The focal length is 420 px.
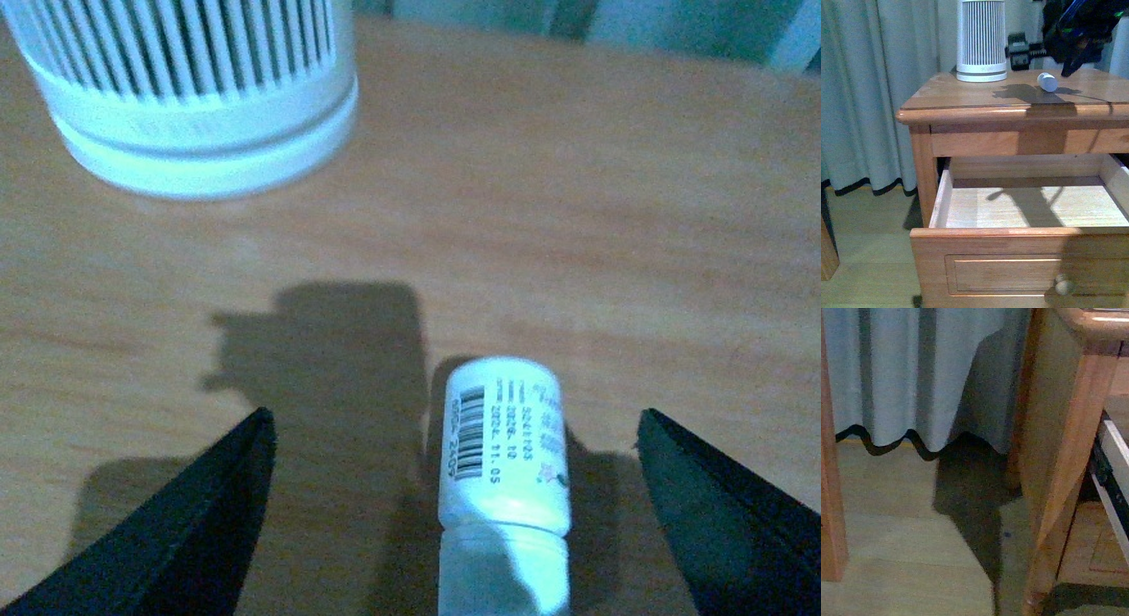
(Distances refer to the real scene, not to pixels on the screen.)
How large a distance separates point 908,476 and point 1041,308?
1.630 feet

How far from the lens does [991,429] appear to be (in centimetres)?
102.9

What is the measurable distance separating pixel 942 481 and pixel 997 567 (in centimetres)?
28.7

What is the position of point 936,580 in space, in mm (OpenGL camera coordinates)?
(-68, -204, -724)

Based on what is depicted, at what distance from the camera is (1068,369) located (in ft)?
1.523

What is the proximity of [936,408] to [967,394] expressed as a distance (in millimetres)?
91

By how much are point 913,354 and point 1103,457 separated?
0.598 meters

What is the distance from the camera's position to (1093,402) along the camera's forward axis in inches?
17.72

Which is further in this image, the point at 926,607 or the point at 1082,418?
the point at 926,607

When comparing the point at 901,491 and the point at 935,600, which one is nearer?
the point at 935,600

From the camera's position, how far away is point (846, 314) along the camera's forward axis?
845 mm

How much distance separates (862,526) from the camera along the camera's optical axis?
816 mm

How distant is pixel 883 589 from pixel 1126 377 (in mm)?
500

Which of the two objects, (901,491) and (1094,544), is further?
(901,491)

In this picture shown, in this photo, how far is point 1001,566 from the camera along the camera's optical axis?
76.5cm

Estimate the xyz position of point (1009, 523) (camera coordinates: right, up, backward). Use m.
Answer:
(0.068, -0.126, -0.871)

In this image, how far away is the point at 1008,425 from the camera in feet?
3.260

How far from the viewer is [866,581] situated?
2.307 feet

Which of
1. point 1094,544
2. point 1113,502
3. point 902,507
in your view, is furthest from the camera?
point 902,507

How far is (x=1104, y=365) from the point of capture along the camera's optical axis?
1.400 feet

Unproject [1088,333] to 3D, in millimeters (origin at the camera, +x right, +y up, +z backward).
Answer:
(105, 120, -398)

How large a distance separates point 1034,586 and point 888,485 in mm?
458

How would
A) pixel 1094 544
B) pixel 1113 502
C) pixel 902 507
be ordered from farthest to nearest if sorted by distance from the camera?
1. pixel 902 507
2. pixel 1094 544
3. pixel 1113 502
